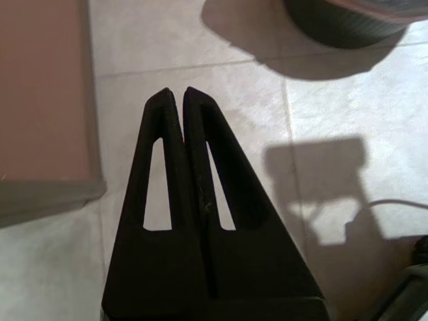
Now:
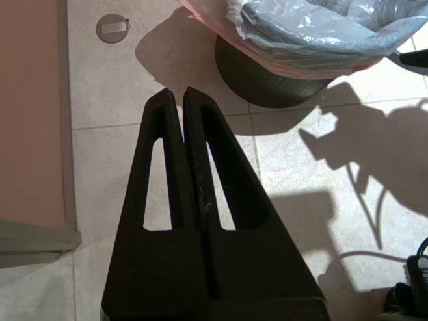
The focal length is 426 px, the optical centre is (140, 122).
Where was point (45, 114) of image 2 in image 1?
[66, 64]
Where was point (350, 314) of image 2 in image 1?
[376, 261]
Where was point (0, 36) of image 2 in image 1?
out of view
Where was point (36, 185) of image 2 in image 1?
[60, 139]
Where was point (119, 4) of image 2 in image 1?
out of view
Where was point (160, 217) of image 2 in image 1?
hidden
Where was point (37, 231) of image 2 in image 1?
[62, 185]
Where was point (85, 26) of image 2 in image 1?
out of view
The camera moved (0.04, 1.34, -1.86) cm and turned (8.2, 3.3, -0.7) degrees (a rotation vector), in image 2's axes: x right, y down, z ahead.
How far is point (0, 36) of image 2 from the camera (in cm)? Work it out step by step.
In image 1: out of view, so can't triangulate
Depth by eye ~ 39.6 cm
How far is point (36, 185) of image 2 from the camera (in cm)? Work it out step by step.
In image 1: (60, 139)
Lens distortion: small
Without the rotation = (60, 139) rotated by (-8.2, -3.3, 0.7) degrees = (32, 200)
Shift in y = 200 - 185 = 15 px
Pixels from centre = 200 - 122 = 78 px
Depth = (focal length * move down - pixels from centre * move ahead) / shift = (426 * 1.34 - 78 * (-1.86)) / 15 = (570.84 - (-145.08)) / 15 = 715.92 / 15 = 47.7 cm
